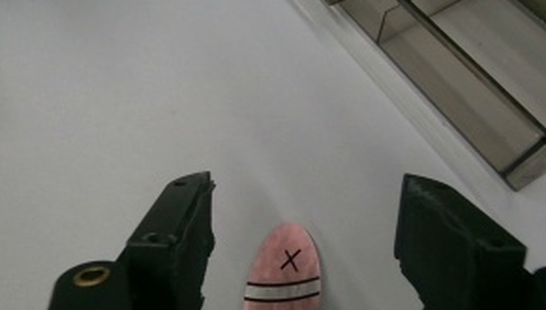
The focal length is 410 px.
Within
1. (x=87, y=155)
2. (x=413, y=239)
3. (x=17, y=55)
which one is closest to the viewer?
(x=413, y=239)

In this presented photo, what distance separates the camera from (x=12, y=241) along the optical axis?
0.138 metres

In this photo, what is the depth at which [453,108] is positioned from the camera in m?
0.151

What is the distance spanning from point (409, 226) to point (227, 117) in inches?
3.58

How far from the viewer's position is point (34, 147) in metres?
0.156

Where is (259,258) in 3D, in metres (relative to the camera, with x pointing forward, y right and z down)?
(0.131, -0.004, 0.034)

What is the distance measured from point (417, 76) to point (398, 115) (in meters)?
0.018

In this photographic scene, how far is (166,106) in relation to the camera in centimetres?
16.3

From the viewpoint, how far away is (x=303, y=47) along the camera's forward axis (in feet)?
0.576

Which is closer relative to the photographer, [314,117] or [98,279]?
[98,279]

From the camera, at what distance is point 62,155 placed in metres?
0.154

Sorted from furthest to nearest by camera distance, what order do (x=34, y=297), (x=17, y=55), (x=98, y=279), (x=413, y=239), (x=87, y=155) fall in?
1. (x=17, y=55)
2. (x=87, y=155)
3. (x=34, y=297)
4. (x=413, y=239)
5. (x=98, y=279)

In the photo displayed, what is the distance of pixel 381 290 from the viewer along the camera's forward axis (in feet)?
0.423

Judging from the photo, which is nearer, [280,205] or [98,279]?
[98,279]

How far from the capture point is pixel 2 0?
0.634 ft

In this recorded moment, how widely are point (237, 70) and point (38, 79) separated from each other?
0.084 meters

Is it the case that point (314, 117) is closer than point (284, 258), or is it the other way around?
point (284, 258)

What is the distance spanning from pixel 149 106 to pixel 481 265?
134mm

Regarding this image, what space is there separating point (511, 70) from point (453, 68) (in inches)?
1.74

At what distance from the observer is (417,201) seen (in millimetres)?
86

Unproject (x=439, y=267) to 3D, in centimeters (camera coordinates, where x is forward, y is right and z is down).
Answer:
(7.6, 3.1, 2.1)

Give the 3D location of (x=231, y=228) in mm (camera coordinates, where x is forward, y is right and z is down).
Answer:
(139, -14, 25)

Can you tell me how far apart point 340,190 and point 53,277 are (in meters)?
0.102
